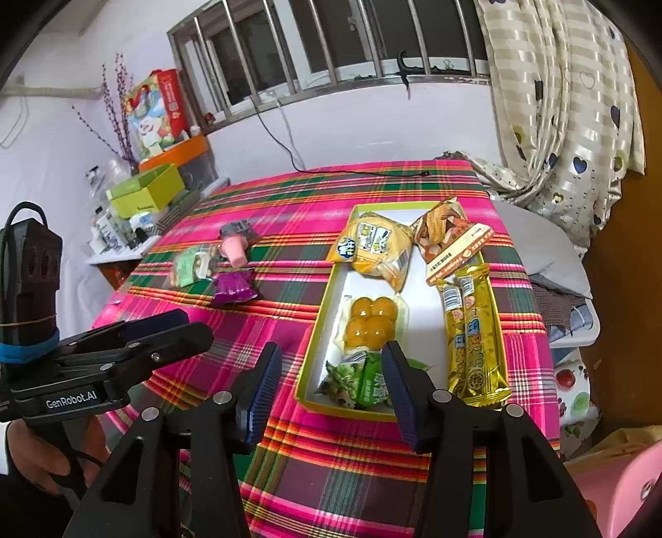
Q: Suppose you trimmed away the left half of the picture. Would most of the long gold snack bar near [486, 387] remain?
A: yes
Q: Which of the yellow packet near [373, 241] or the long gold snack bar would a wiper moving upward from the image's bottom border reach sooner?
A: the long gold snack bar
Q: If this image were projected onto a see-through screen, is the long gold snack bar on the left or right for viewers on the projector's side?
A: right
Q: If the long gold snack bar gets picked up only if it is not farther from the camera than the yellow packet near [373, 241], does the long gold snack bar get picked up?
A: yes
